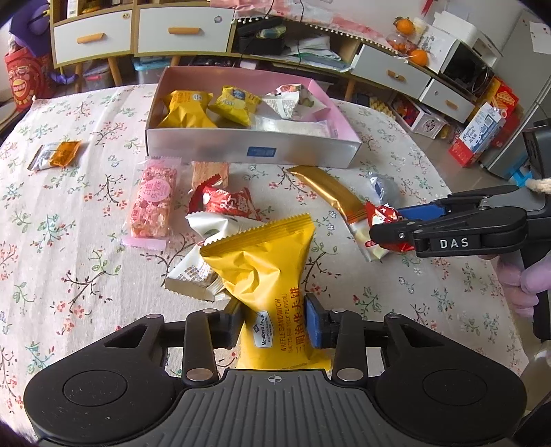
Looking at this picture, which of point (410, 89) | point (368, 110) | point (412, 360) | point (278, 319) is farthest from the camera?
point (410, 89)

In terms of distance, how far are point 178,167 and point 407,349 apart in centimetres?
24.5

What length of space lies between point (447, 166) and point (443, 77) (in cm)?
54.0

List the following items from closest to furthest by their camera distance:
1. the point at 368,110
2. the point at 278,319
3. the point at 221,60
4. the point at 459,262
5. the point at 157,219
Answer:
the point at 278,319 → the point at 157,219 → the point at 459,262 → the point at 368,110 → the point at 221,60

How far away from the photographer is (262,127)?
11.93 inches

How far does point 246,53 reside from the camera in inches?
33.31

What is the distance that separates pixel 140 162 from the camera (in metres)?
0.254

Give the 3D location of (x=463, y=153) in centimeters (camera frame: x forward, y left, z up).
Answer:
(126.7, -120.5, 54.5)

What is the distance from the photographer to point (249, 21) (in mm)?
719

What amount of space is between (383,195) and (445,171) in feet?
4.131

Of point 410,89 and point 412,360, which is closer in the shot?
point 412,360

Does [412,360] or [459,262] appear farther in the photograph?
[459,262]

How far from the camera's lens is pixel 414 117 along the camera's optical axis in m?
1.269

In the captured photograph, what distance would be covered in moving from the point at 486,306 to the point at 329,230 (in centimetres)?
26.0

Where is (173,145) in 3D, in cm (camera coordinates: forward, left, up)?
(23.8, 10.5, 9.4)

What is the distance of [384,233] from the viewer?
195mm

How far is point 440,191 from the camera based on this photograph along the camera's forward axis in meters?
0.385

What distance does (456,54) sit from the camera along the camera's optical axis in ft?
2.764

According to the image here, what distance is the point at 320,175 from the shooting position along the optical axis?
286mm

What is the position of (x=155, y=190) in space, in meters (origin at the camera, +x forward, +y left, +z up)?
(0.206, 0.107, 0.042)

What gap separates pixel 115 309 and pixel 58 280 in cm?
6.7

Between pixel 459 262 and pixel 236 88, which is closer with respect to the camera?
pixel 459 262

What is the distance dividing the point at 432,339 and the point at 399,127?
1.812 ft
